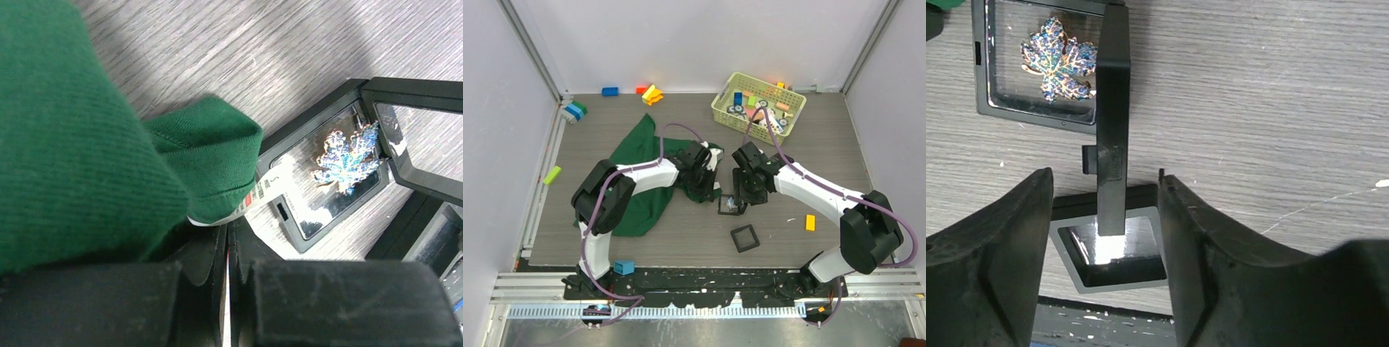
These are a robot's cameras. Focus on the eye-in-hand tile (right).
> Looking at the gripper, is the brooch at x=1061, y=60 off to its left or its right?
Pretty sure it's left.
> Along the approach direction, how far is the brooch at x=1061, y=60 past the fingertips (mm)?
It's 60 millimetres.
